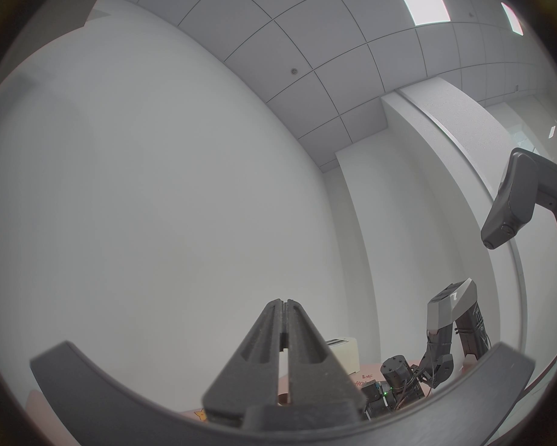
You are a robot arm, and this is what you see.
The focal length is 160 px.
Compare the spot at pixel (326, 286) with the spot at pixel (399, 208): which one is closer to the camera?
The spot at pixel (326, 286)

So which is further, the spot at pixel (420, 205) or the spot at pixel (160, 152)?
The spot at pixel (420, 205)

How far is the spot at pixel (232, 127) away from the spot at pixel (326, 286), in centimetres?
About 129.0 cm

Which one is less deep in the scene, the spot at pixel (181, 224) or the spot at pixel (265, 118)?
The spot at pixel (181, 224)

